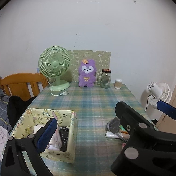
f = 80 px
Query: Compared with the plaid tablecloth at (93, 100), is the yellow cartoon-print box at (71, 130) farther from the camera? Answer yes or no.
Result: no
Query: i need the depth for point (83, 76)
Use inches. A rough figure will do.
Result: I'd say 25 inches.
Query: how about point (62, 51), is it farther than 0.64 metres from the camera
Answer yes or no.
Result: no
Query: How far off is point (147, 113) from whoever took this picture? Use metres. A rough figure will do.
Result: 0.95 metres from the camera.
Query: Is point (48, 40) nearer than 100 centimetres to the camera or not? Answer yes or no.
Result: yes
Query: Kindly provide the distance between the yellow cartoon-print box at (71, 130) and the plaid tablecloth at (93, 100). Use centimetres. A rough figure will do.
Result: roughly 31 centimetres
